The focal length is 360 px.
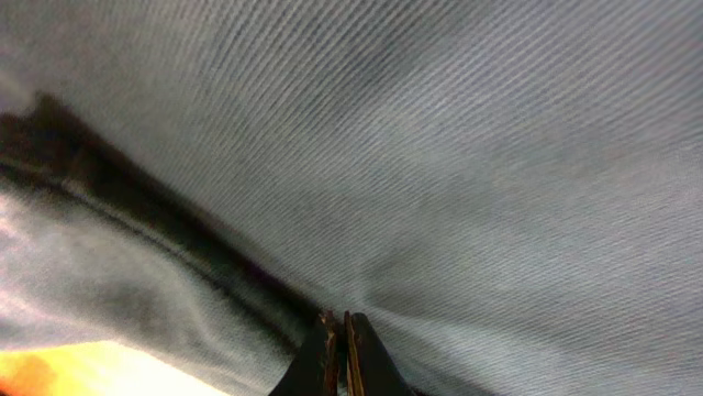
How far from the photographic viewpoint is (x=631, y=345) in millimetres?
86

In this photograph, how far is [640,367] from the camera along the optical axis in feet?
0.29

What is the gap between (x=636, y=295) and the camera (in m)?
0.08

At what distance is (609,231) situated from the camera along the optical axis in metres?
0.07

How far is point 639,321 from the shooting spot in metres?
0.08

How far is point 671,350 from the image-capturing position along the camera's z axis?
0.08m

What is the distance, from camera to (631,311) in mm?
82
